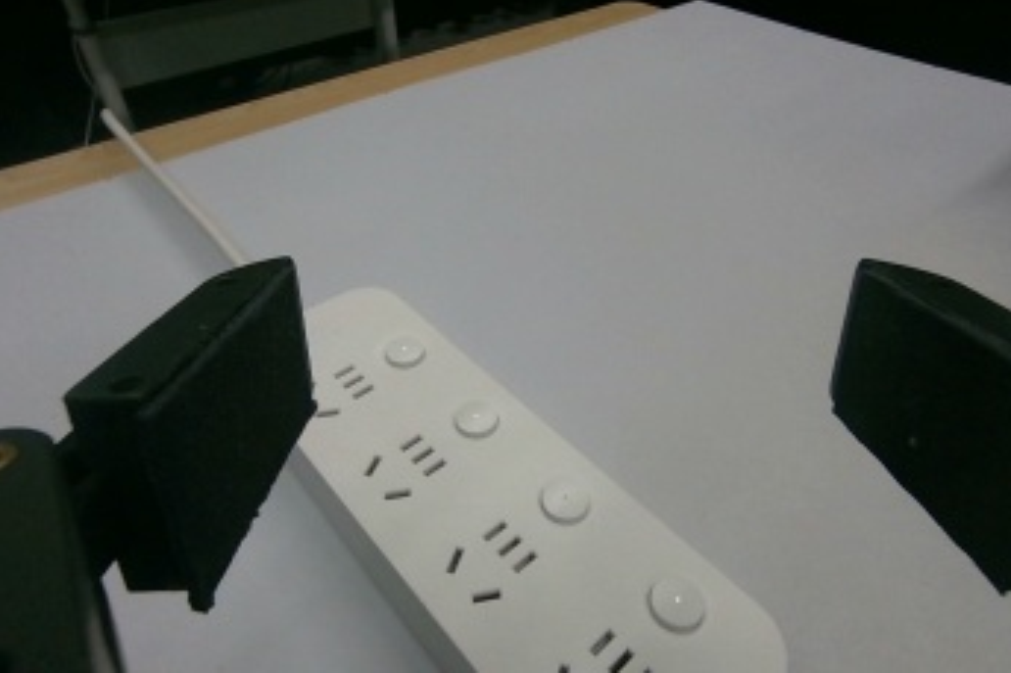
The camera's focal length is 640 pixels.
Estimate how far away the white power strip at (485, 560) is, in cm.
18.9
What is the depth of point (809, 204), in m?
0.386
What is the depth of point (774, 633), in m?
0.167
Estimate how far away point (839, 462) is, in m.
0.244
